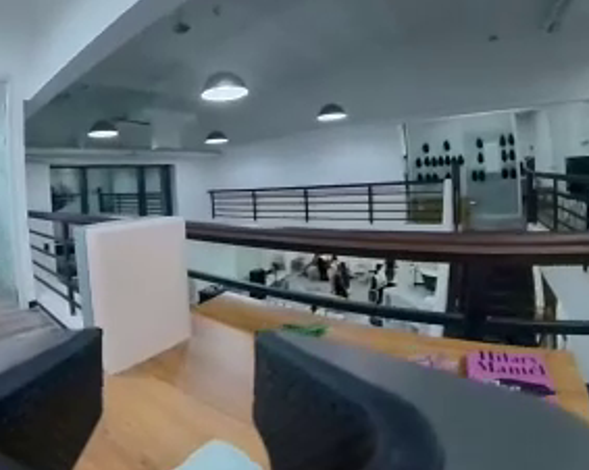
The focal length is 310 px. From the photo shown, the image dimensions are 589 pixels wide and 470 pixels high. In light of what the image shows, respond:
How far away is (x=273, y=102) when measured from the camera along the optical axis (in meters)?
6.148

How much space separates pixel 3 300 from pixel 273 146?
228.83 inches

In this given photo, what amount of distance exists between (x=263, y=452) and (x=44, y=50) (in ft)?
9.941

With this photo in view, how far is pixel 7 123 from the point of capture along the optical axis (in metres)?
1.908

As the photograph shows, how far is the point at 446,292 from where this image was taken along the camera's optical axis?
3.929m

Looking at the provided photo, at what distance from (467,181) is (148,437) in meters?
6.939

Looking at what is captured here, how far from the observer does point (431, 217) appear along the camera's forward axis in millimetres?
6099

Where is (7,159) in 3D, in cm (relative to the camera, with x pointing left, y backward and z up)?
(253.5, -197.6, 60.7)

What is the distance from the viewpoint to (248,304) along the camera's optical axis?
3.358 ft

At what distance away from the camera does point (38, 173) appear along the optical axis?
4111 millimetres

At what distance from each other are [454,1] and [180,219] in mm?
4799

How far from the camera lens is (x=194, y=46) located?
155.75 inches

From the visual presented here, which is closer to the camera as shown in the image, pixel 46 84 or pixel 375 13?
pixel 46 84

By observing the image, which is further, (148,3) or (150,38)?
(150,38)

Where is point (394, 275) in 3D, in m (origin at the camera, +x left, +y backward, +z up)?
(-1.729, -5.748, -0.710)

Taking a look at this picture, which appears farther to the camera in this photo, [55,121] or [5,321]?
[55,121]

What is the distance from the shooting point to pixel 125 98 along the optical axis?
475.3 cm

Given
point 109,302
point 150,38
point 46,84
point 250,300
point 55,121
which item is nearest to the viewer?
point 109,302

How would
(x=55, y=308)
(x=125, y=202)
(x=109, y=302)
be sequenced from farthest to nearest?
(x=125, y=202) → (x=55, y=308) → (x=109, y=302)

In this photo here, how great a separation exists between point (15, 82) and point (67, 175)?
123.33 inches

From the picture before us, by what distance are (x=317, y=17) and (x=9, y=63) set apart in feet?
12.552

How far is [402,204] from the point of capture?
6291 mm

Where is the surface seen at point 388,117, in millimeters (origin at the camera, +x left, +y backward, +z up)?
(-1789, -5691, 2055)
